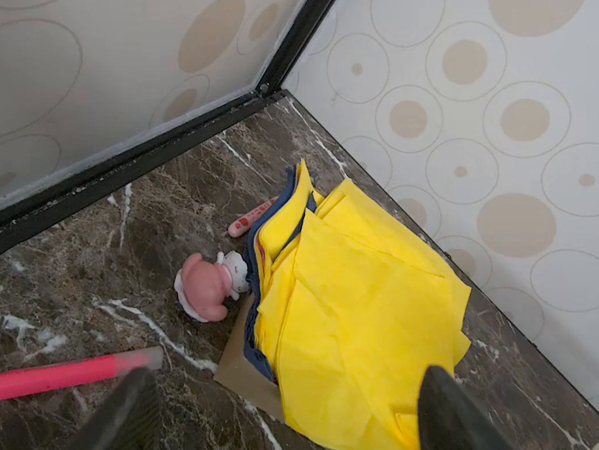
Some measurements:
Does the pink figurine lie within pixel columns width / 2 to width?
Answer: no
If the robot's rightward approach in the camera view was meant to end in line with the pink figurine, which error did it make, stopped short or overshot?
Answer: overshot
